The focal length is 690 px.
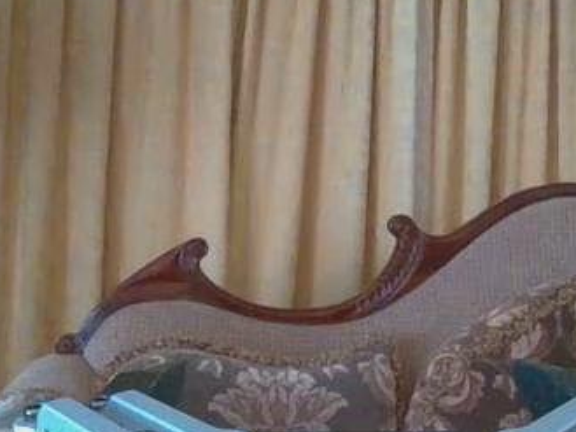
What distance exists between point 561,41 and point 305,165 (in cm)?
105.7

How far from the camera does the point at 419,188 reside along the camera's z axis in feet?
7.869

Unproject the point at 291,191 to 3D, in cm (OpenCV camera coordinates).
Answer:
(1.4, -8.4, 238.6)

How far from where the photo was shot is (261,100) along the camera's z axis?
238.3cm

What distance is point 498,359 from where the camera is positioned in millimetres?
1628

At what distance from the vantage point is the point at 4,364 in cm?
233.0

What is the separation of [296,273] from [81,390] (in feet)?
3.343

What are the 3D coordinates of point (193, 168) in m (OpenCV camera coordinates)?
(-0.318, -0.160, 2.356)

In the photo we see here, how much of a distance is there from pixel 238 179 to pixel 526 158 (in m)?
1.053

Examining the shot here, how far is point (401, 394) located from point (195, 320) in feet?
1.800

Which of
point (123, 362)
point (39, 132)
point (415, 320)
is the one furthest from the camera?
point (39, 132)

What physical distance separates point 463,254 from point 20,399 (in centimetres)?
117.3

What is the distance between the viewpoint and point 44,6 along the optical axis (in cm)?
227.4

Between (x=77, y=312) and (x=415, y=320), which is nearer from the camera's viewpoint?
(x=415, y=320)

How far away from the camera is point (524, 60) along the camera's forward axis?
8.132 feet

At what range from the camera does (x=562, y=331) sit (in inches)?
64.86

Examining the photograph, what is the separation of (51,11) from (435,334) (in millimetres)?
1591

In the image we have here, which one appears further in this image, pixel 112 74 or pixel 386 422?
pixel 112 74

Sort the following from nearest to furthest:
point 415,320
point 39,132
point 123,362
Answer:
1. point 123,362
2. point 415,320
3. point 39,132

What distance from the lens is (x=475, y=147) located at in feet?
8.062

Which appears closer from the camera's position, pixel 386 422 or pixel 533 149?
pixel 386 422

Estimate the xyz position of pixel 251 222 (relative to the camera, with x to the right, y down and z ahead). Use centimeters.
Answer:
(-12.5, 2.5, 240.0)

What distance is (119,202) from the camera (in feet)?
7.697
